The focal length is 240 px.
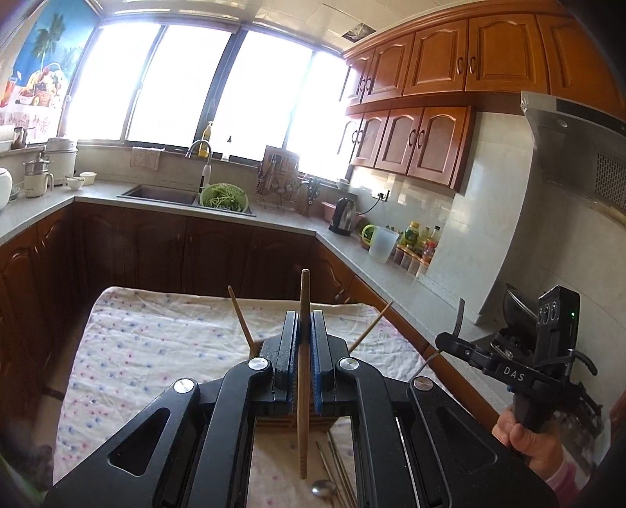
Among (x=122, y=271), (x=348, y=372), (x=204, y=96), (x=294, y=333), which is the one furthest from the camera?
(x=204, y=96)

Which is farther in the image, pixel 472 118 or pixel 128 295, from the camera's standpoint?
pixel 472 118

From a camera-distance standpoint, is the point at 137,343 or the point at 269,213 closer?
the point at 137,343

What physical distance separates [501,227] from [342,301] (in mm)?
766

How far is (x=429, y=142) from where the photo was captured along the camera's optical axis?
0.994 m

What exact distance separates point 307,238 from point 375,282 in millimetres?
602

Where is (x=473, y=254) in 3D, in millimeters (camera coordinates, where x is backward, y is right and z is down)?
(-799, 699, -6)

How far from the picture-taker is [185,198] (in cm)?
138.3

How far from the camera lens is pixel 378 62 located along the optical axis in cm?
116.9

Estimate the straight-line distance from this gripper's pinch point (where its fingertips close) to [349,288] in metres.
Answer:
0.935

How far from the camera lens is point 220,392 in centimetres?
6.5

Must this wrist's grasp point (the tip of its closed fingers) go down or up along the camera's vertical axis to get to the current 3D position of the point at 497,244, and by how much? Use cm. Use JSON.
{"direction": "up", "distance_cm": 8.1}

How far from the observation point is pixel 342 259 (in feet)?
3.644

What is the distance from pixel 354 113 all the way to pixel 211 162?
3.710 feet

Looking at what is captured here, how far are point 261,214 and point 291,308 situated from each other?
2.921 feet

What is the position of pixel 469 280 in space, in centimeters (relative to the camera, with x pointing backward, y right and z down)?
(-80.4, 68.1, 9.7)

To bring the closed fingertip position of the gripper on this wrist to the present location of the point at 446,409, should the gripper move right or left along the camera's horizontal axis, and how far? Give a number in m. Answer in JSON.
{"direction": "right", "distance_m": 0.045}

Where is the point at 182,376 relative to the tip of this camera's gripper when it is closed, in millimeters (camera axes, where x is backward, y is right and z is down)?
(-213, -204, 171)

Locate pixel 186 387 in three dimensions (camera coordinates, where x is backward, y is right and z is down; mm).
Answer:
(-65, -38, 43)

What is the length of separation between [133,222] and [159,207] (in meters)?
0.174

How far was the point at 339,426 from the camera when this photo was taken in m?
0.337

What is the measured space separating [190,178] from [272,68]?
1.133 meters

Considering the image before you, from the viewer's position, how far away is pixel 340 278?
3.640ft

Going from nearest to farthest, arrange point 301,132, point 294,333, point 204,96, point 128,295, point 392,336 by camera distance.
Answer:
point 294,333 → point 128,295 → point 392,336 → point 204,96 → point 301,132

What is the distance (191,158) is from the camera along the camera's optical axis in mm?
1456

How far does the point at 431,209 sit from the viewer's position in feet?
4.153

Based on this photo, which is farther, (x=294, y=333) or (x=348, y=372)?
(x=294, y=333)
